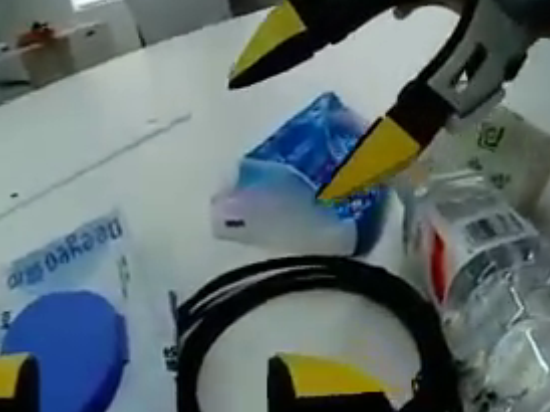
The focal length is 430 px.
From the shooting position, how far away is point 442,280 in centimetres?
16.8

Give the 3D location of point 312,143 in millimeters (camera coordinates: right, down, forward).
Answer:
(23, -37, 258)

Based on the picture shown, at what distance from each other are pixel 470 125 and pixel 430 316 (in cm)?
8.4

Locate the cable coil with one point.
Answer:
[428, 330]

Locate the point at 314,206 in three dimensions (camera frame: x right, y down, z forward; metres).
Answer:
(0.023, 0.000, 0.243)

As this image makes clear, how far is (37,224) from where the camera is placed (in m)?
0.32

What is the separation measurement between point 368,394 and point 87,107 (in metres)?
0.66

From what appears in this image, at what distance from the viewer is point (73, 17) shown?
3.88 meters

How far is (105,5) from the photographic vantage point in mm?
3529

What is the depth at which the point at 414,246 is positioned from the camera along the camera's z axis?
0.20 metres

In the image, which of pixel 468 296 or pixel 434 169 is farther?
pixel 434 169

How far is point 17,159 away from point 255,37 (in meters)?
0.43

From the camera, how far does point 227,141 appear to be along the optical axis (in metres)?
0.42

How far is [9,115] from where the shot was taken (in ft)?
2.27

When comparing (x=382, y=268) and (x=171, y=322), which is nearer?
(x=171, y=322)

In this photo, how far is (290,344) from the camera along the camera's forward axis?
197 millimetres

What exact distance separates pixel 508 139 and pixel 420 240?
10.0cm

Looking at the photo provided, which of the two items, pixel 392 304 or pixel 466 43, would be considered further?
pixel 392 304

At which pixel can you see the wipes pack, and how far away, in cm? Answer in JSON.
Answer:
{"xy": [69, 386], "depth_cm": 14.8}
